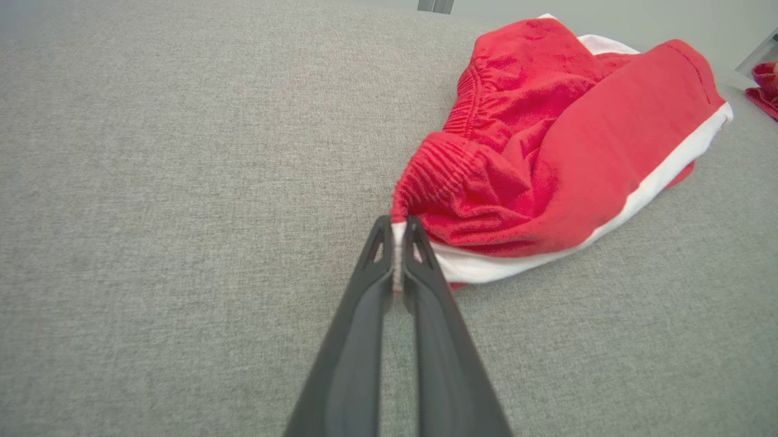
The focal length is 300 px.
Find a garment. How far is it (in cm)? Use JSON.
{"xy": [581, 126], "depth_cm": 16.7}
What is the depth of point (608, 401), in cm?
13.2
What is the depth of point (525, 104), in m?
0.179
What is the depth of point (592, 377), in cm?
13.6
